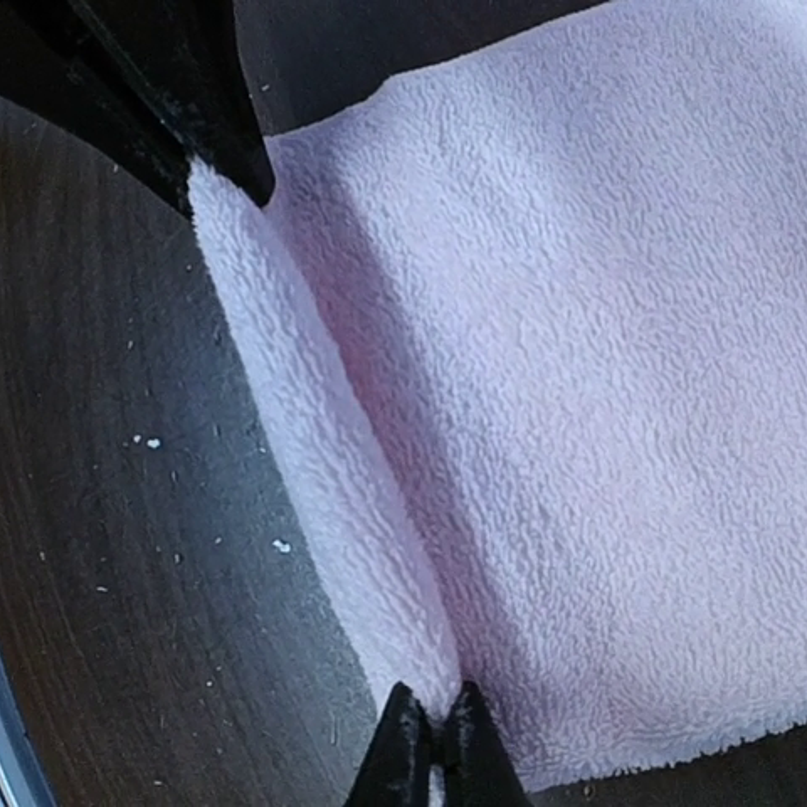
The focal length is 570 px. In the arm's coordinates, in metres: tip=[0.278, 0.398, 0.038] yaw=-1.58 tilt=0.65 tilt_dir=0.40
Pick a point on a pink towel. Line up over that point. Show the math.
Pink towel: pixel (594, 306)
Where the gripper would land: (461, 678)
Offset right in the image ≈ 0.029 m
Offset up in the image ≈ 0.073 m
Image right, in the arm's axes = (cos(yaw), sin(yaw)) = (cos(-1.58), sin(-1.58)) = (-0.009, -1.000)
Image up, in the arm's axes = (-sin(yaw), cos(yaw)) = (1.000, -0.009)
Move = offset right × image right + offset up × image up = 0.029 × (-0.009, -1.000) + 0.073 × (1.000, -0.009) = (0.073, -0.030) m
Goal = tip + move = (0.278, 0.398) + (0.073, -0.030) = (0.351, 0.368) m
Length of the move = √(0.073² + (-0.030)²) = 0.079 m
Lined up to begin with (within 0.02 m)? 0.079 ≥ 0.02, so no
